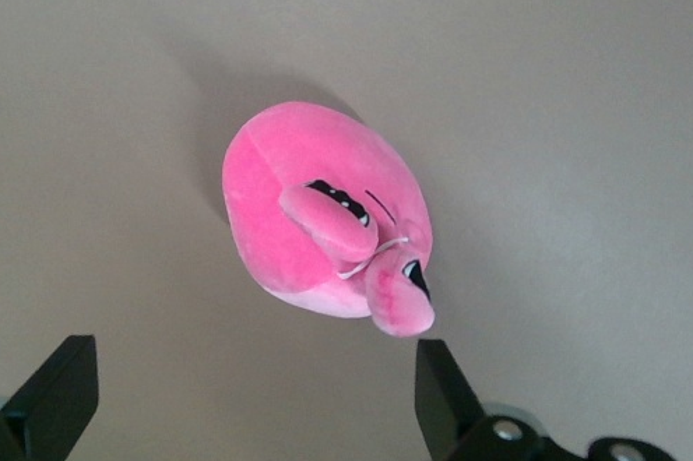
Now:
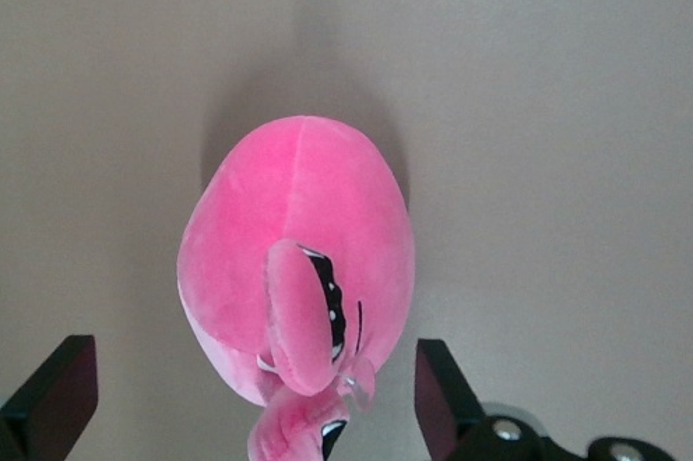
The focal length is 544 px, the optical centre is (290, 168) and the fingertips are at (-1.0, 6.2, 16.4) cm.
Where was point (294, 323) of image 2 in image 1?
[319, 220]
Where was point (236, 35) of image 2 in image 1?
[165, 116]
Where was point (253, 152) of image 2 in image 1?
[233, 169]
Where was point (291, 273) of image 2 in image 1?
[299, 200]
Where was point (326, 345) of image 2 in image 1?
[351, 220]
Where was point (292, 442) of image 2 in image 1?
[391, 292]
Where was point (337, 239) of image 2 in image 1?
[318, 167]
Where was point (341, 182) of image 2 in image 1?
[296, 137]
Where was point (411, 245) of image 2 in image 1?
[375, 136]
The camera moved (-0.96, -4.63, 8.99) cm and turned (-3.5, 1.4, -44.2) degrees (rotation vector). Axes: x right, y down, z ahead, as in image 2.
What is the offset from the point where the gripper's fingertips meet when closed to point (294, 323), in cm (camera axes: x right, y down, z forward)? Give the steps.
Same point in image 1: (319, 220)
Lens distortion: small
Without the rotation = (319, 220) rotated by (3.5, -1.4, 44.2) degrees = (275, 190)
Disparity in y = 190 - 323 = -133 px
Pixels from centre = 190 - 168 = 22 px
Depth = (focal length × move down - pixels from centre × move ahead) / disparity = (544 × (-4.63) - 22 × 8.99) / (-133) = (-2518.72 - 197.78) / (-133) = -2716.5 / (-133) = 20.4 cm
Right of the camera = (x - centre x) × depth / focal length = (294 - 290) × 20.4 / 544 = 0.1 cm
Down from the camera = (y - centre y) × depth / focal length = (323 - 168) × 20.4 / 544 = 5.8 cm
From the fingertips = (right, down, depth) - fingertips = (0.1, 5.8, 20.4) - (-1.0, 6.2, 16.4) = (1.1, -0.4, 4.0) cm
Would closing now pinch that exact spot? no
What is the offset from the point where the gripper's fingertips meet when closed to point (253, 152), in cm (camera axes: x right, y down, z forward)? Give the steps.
Same point in image 1: (233, 169)
Lens distortion: small
Without the rotation = (233, 169) rotated by (3.5, -1.4, 44.2) degrees = (248, 94)
Disparity in y = 94 - 152 = -58 px
Pixels from centre = 94 - 168 = -74 px
Depth = (focal length × move down - pixels from centre × move ahead) / disparity = (544 × (-4.63) - (-74) × 8.99) / (-58) = (-2518.72 - (-665.26)) / (-58) = -1853.46 / (-58) = 32.0 cm
Right of the camera = (x - centre x) × depth / focal length = (253 - 290) × 32.0 / 544 = -2.2 cm
Down from the camera = (y - centre y) × depth / focal length = (152 - 168) × 32.0 / 544 = -0.9 cm
From the fingertips = (right, down, depth) - fingertips = (-2.2, -0.9, 32.0) - (-1.0, 6.2, 16.4) = (-1.2, -7.1, 15.6) cm
Would closing now pinch that exact spot? no
